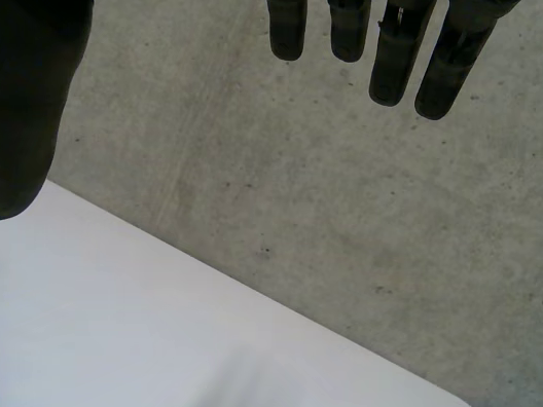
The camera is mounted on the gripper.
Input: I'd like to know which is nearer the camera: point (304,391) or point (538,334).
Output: The nearer one is point (304,391).
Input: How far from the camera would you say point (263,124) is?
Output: Looks like 0.690 m.
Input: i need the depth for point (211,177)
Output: Estimated at 0.725 m.
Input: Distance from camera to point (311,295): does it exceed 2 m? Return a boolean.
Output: False
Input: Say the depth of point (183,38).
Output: It's 0.699 m away.
